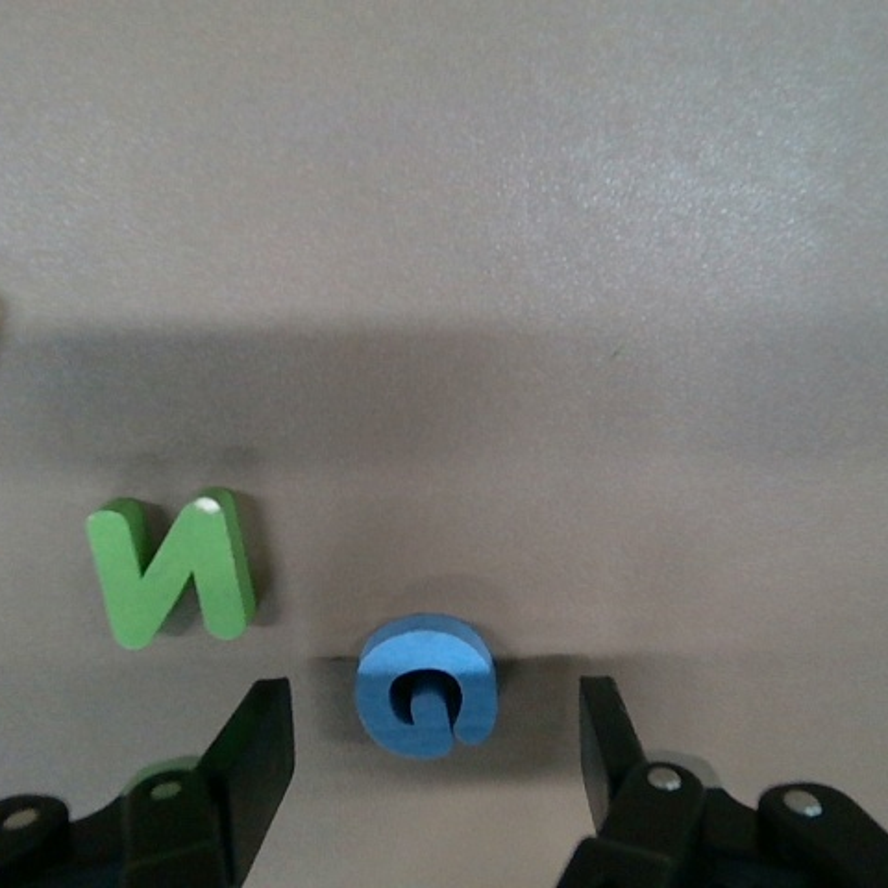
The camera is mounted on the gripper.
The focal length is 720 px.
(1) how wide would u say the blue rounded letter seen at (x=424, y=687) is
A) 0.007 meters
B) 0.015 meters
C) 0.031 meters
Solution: C)
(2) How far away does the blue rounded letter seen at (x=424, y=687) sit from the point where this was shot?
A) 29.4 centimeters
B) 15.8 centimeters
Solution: B)
